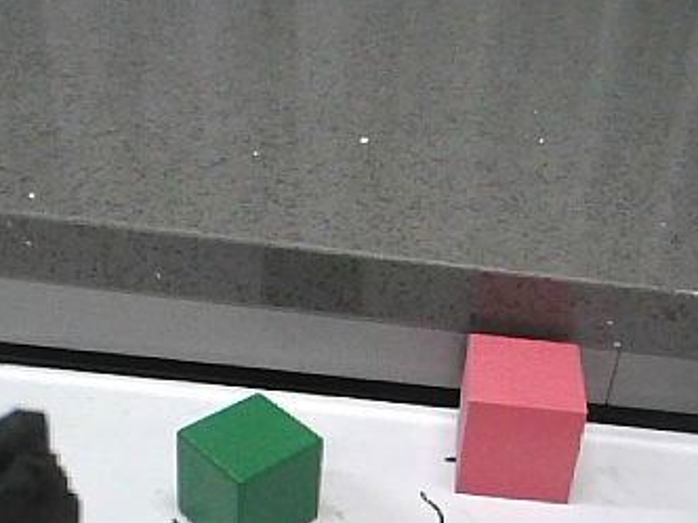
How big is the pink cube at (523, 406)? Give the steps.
Physical span ≈ 8.0 cm
Edges: (514, 496), (530, 341)
Span in the image = √((530 − 514)² + (496 − 341)²) = 156 px
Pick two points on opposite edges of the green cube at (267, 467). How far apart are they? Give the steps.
Physical span ≈ 7.5 cm
Edges: (181, 510), (320, 441)
Span in the image = √((320 − 181)² + (510 − 441)²) = 155 px
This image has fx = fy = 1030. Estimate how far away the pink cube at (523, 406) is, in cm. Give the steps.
Depth = focal length × physical span ÷ span in the image = 1030 × 8.0 ÷ 156 = 52.8 cm
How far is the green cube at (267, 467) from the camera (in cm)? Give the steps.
Depth = focal length × physical span ÷ span in the image = 1030 × 7.5 ÷ 155 = 49.8 cm
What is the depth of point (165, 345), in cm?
57.8
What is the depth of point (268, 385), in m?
0.589
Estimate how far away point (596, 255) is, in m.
0.573
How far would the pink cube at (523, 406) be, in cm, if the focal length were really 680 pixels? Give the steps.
Depth = focal length × physical span ÷ span in the image = 680 × 8.0 ÷ 156 = 34.9 cm
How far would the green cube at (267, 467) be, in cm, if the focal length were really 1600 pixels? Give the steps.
Depth = focal length × physical span ÷ span in the image = 1600 × 7.5 ÷ 155 = 77.4 cm
